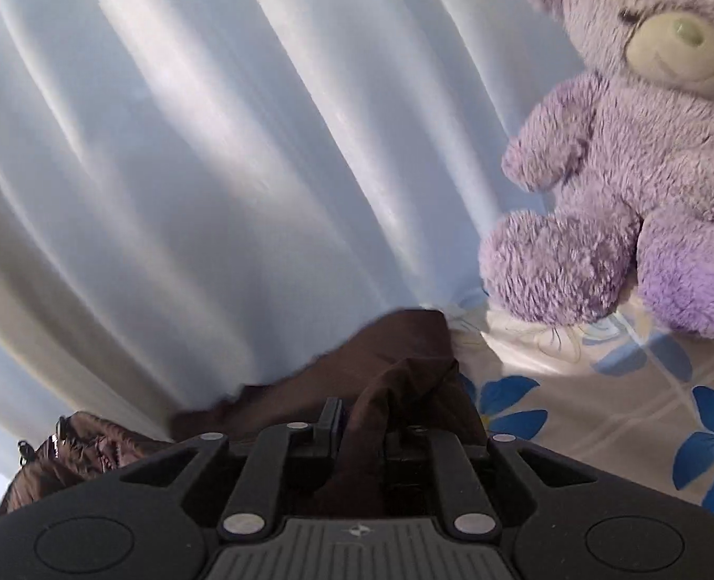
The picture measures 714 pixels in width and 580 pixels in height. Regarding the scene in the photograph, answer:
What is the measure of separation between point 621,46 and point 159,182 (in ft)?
1.471

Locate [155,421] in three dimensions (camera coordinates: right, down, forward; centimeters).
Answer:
(-30.8, 19.3, 51.6)

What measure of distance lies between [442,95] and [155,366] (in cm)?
49.4

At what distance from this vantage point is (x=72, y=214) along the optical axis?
368 millimetres

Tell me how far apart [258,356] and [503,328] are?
31.4cm

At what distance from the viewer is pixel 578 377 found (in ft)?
0.926

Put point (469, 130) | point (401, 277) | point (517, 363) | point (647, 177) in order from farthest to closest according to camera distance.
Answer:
point (401, 277), point (469, 130), point (517, 363), point (647, 177)

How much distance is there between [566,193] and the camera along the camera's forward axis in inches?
13.10

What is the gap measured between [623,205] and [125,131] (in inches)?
19.76

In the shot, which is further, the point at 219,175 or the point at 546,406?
the point at 219,175

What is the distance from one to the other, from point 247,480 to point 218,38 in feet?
1.344

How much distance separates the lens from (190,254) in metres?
0.426

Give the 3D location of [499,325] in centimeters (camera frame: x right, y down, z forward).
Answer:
(14.6, 3.5, 38.2)

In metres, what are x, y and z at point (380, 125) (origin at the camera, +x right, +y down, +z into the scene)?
(0.024, -0.175, 0.392)

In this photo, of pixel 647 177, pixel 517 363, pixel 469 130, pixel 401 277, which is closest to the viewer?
pixel 647 177

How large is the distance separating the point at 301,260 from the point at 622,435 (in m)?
0.373

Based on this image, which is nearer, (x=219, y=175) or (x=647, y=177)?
(x=647, y=177)

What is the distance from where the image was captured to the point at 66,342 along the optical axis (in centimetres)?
42.6

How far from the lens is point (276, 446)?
82 mm

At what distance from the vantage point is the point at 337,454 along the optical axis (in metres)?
0.091

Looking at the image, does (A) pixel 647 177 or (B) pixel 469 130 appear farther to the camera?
(B) pixel 469 130

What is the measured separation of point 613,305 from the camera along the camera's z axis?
0.301 meters

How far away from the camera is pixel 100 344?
444 millimetres
